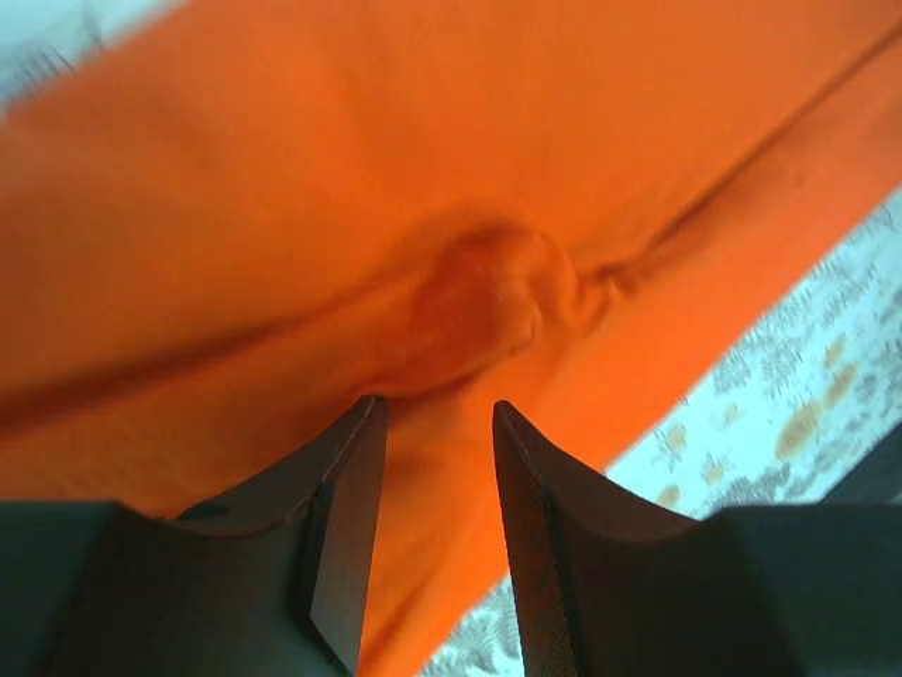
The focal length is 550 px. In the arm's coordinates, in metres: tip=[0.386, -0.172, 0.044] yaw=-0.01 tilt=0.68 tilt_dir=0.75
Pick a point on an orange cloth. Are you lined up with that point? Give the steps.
Orange cloth: at (289, 208)
Where the gripper would land if lowered straight down: (415, 392)
Offset right in the picture: about -0.029 m
Offset up in the picture: about 0.054 m
Picture right, in the arm's axes = (cos(yaw), sin(yaw)) = (cos(-0.01), sin(-0.01)) = (1.000, -0.010)
Picture up, in the arm's axes = (-sin(yaw), cos(yaw)) = (0.010, 1.000)
Move = offset right * picture right + offset up * picture up = -0.029 * (1.000, -0.010) + 0.054 * (0.010, 1.000) = (-0.028, 0.054) m
New position = tip + move = (0.386, -0.172) + (-0.028, 0.054) = (0.358, -0.118) m
Distance to move = sqrt((-0.028)^2 + 0.054^2) = 0.061 m
Lined up (within 0.02 m)? 0.061 >= 0.02, so no
